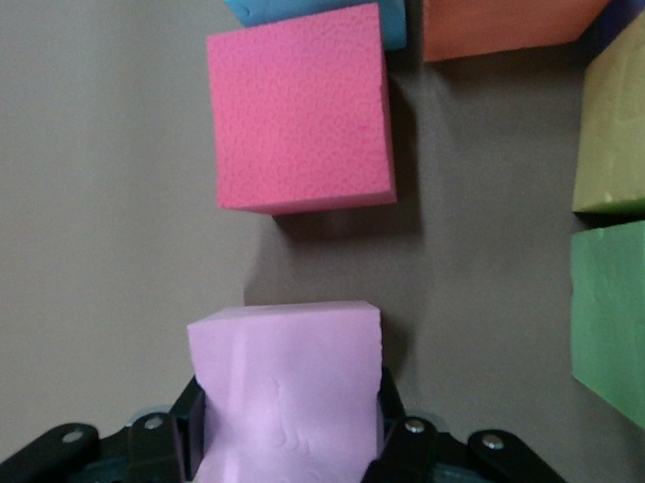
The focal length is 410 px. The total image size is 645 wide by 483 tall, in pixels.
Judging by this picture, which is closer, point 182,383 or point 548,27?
point 548,27

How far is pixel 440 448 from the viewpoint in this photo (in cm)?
11.0

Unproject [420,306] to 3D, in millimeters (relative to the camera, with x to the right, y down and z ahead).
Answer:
(44, 29, 184)

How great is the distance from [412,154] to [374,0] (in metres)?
0.065

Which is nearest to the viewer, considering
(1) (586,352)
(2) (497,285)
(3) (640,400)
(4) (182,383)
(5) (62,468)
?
(5) (62,468)

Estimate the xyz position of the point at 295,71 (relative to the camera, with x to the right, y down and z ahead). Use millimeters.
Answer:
(-9, -55, 135)

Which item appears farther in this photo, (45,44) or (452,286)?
(45,44)

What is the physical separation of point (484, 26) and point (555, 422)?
16.3 cm

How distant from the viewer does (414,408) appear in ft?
0.609

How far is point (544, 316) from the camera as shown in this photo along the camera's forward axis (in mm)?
173

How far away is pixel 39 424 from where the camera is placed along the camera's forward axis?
0.757 ft

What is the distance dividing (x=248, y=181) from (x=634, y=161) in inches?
4.74

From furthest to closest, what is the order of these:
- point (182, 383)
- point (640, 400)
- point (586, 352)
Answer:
point (182, 383) > point (586, 352) > point (640, 400)

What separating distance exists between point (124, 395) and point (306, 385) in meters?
0.138

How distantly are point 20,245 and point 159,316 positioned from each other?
9.7cm

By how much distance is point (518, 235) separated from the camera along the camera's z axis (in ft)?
0.575

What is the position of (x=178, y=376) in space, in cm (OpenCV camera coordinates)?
(-7.4, 7.0, 21.1)

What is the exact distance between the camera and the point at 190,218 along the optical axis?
0.209m

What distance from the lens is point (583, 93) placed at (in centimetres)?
16.8

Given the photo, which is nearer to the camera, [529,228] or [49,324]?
[529,228]

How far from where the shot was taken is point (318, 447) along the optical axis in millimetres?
129

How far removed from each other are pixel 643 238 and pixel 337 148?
9.2cm

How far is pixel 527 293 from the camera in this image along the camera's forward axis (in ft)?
0.573
